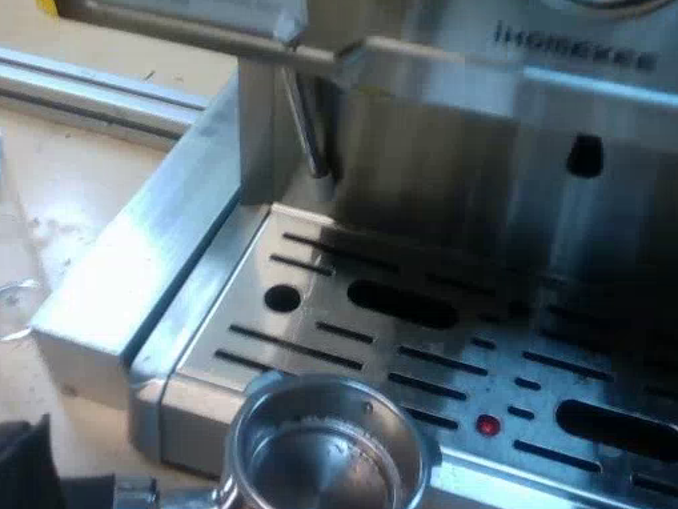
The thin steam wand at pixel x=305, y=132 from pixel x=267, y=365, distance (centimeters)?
A string stretched from the thin steam wand at pixel x=305, y=132 to pixel x=267, y=365 would measure 11.3 cm.
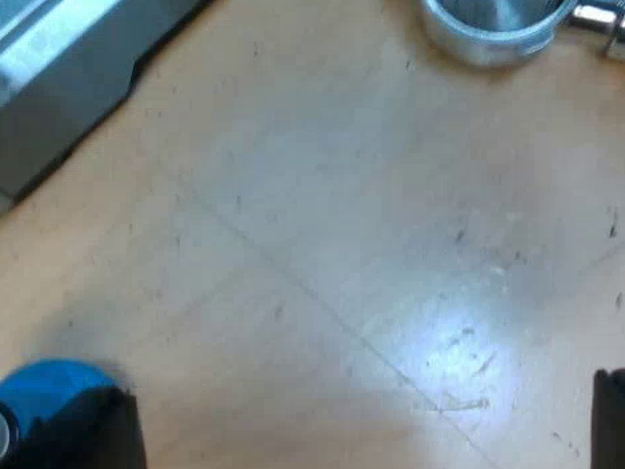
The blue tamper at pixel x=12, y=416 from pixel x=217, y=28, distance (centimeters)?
A string stretched from the blue tamper at pixel x=12, y=416 to pixel x=217, y=28 would measure 16.6 cm.
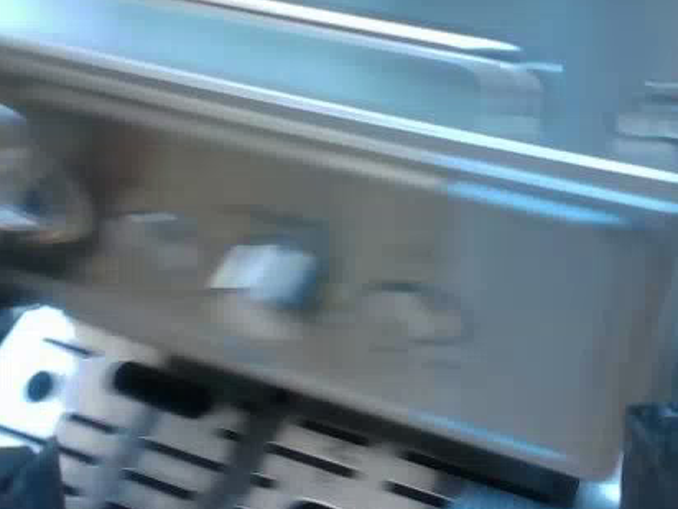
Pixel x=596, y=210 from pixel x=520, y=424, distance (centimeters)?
A string stretched from pixel x=596, y=210 to pixel x=520, y=424 would measure 6.7 cm.
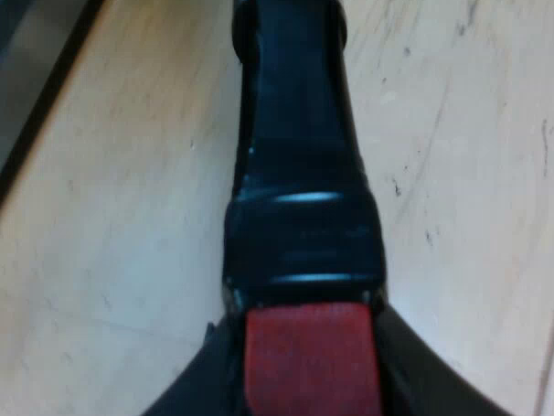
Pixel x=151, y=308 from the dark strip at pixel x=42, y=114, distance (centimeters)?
A string stretched from pixel x=151, y=308 to the dark strip at pixel x=42, y=114 would measure 11.2 cm.
